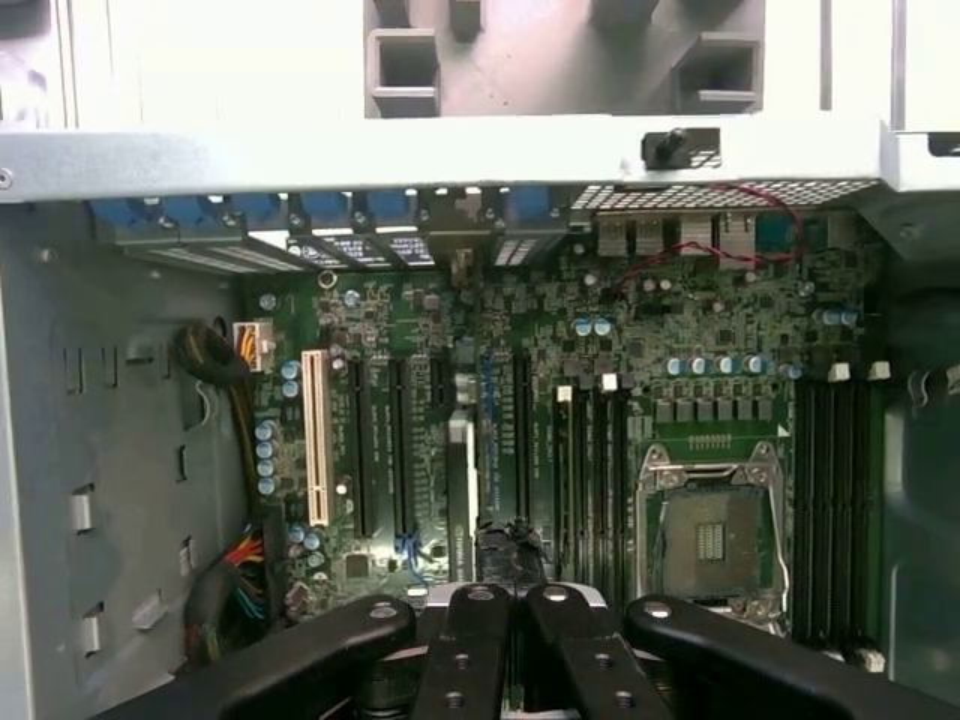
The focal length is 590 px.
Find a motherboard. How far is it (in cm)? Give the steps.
Location: (668, 413)
Edge pixels: (257, 430), (875, 430)
Size in the image = 875 - 257 = 618 px
Real size ≈ 31.2 cm
Distance = focal length · real size / size in the image = 590 · 31.2 / 618 = 29.8 cm
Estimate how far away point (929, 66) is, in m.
0.312
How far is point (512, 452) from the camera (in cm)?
29.9
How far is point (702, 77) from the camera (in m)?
0.287
